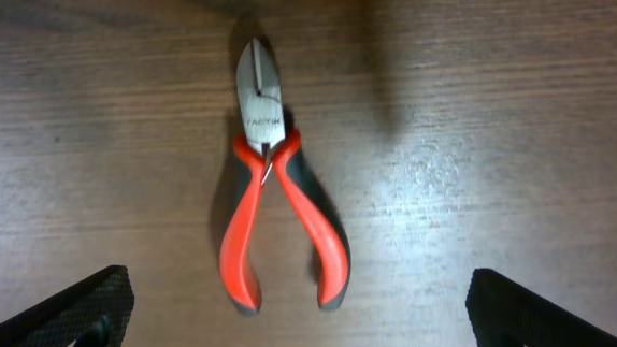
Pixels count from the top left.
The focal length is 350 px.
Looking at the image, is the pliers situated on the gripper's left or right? In the photo, the pliers is found to the left of the gripper.
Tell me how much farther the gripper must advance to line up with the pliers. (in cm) To be level with the pliers, the gripper must still advance 2.9 centimetres.
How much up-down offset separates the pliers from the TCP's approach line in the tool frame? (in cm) Looking through the wrist camera, the vertical separation between the gripper's forward line and the pliers is 2.8 centimetres up.
